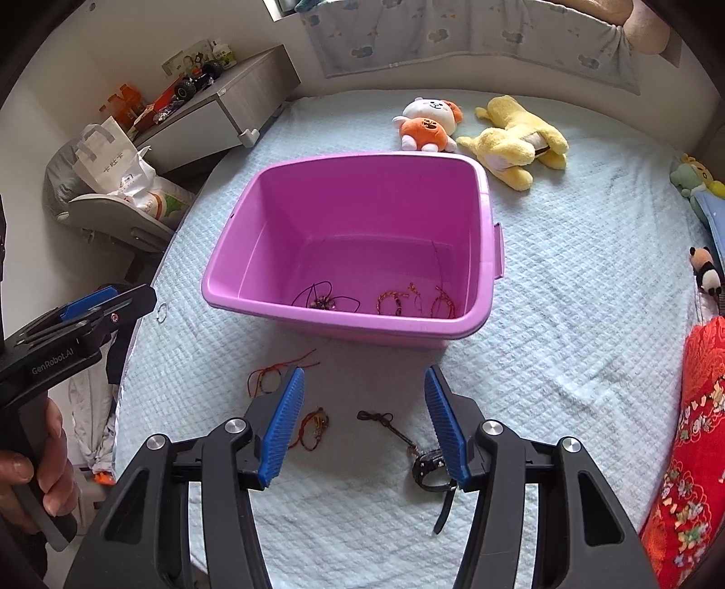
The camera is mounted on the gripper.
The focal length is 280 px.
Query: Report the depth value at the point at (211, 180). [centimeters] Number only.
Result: 75.4
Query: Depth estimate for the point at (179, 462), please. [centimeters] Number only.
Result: 5.8
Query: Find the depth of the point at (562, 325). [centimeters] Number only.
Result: 38.5
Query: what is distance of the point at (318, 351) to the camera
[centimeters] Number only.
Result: 46.6
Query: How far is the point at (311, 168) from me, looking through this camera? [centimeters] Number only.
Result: 39.4
